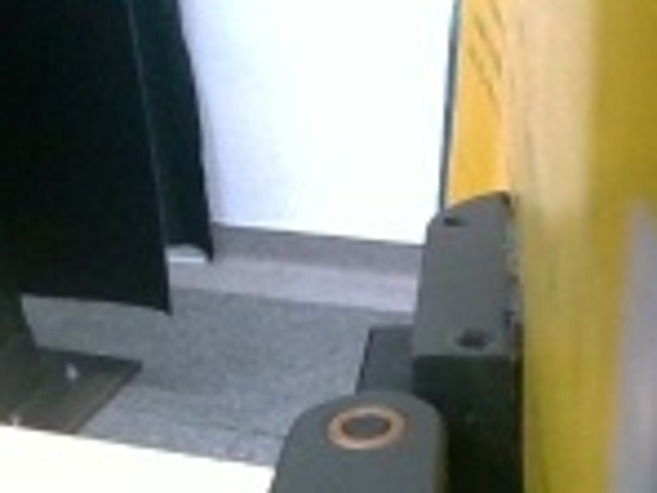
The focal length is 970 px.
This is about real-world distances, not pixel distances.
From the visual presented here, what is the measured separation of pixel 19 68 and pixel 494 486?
4.910ft

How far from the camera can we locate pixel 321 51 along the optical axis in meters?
1.880

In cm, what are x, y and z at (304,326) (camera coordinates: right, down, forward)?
(-3.8, 15.4, 191.7)

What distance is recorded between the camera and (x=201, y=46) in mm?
1987

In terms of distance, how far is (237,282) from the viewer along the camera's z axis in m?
2.105

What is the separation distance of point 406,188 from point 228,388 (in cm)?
51.7

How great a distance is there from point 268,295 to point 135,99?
686mm

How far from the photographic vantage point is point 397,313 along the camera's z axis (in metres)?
1.917

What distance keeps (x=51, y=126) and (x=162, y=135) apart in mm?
504

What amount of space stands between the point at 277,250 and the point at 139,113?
69.9cm

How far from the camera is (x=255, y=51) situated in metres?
1.942

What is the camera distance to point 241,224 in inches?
84.01

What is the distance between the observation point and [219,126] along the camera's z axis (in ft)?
6.739

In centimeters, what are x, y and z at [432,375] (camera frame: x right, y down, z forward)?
(1.0, 1.2, 9.2)

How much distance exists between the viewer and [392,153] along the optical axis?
1.908 m

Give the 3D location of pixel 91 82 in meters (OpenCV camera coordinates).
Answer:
(-0.332, -0.238, 1.465)

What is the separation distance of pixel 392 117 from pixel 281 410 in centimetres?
59.6

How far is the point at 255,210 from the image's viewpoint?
6.909ft
